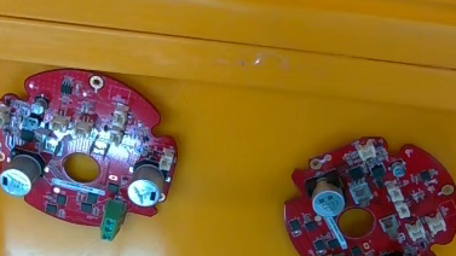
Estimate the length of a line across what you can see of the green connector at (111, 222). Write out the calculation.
True size ≈ 2.1 cm
Opposite edges: (108, 239), (117, 200)
Apparent size = sqrt((117 - 108)^2 + (239 - 200)^2) = 40 px
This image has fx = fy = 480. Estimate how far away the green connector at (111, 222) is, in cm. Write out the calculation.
Depth = focal length * true size / apparent size = 480 * 2.1 / 40 = 25.2 cm
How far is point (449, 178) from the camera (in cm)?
24.2
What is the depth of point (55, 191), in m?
0.25
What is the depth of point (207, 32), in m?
0.17
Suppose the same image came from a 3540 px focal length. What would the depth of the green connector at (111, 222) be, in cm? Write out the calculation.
Depth = focal length * true size / apparent size = 3540 * 2.1 / 40 = 185.8 cm
